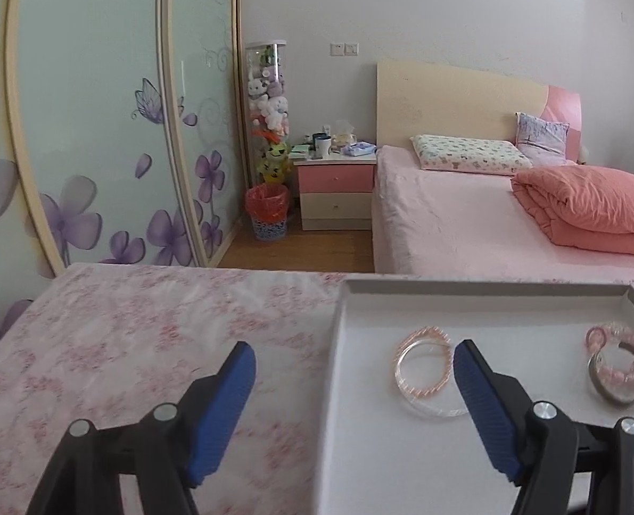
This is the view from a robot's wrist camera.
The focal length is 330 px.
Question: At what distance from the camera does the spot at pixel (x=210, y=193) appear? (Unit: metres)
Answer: 1.690 m

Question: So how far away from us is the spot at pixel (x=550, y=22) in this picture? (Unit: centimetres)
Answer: 135.1 cm

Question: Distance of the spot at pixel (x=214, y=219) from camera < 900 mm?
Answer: No

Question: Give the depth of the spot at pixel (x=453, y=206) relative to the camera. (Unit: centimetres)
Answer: 120.5 cm

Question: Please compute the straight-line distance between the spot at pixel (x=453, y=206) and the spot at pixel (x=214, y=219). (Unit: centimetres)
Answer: 123.7 cm

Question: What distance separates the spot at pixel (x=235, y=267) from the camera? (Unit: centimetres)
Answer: 174.2 cm

